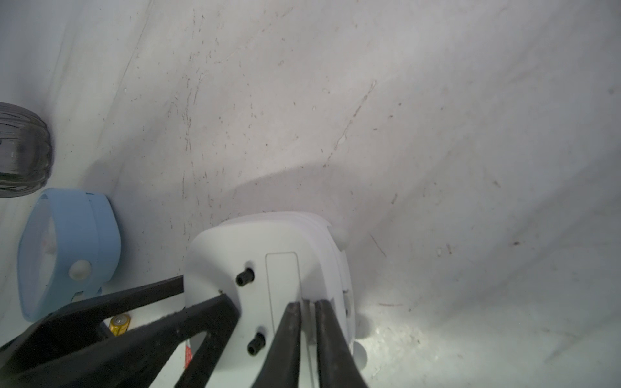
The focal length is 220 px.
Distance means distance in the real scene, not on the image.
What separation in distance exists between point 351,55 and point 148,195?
7.76 inches

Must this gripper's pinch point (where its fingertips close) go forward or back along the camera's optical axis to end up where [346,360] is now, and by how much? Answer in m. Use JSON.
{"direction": "back", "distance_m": 0.032}

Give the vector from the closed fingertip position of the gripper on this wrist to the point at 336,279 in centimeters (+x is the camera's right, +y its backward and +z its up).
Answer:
(1.3, -0.4, 1.2)

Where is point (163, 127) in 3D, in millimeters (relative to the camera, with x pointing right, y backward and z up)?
(-125, -188, 50)

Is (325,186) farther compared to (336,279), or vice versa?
(325,186)

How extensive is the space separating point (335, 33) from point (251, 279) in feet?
0.46

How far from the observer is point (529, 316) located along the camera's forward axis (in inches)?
3.86

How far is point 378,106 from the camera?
123 millimetres

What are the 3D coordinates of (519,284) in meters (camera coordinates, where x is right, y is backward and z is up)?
(0.098, -0.100, -0.041)

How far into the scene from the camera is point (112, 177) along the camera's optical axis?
0.21 m

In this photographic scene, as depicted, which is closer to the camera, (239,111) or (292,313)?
(292,313)

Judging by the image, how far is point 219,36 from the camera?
0.17 m

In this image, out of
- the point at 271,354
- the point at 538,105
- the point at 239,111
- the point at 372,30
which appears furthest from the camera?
the point at 239,111

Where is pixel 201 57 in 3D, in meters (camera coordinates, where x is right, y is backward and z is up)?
(-0.084, -0.173, 0.098)

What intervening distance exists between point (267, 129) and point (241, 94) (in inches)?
1.33

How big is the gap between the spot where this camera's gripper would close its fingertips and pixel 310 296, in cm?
0.7

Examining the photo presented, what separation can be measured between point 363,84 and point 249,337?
0.461 feet

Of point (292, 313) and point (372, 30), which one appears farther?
point (372, 30)

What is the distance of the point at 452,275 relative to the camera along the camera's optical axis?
0.11m

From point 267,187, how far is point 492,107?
129 mm

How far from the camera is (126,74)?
208 millimetres

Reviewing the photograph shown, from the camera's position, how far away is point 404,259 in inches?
4.63

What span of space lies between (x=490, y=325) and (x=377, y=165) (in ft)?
0.29

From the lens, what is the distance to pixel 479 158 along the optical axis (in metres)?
0.10

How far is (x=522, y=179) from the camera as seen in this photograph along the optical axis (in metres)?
0.10

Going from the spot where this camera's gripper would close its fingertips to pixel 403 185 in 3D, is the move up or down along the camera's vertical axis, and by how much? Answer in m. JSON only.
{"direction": "up", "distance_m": 0.053}

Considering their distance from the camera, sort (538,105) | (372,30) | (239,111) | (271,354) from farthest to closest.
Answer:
1. (239,111)
2. (372,30)
3. (538,105)
4. (271,354)
